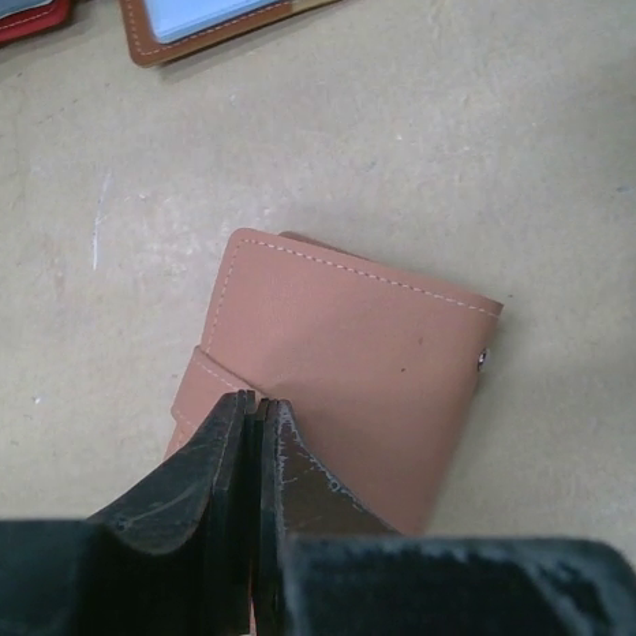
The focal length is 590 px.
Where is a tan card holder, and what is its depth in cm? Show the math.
Position in the image: (343, 335)
Endpoints: (203, 332), (465, 420)
Apparent span = √((465 - 203)² + (420 - 332)²) = 276 px
True span ≈ 7.6 cm
Depth = focal length · true span / apparent span = 590 · 7.6 / 276 = 16.2 cm
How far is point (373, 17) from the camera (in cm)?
18.9
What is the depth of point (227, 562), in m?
0.082
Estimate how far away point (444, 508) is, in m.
0.169
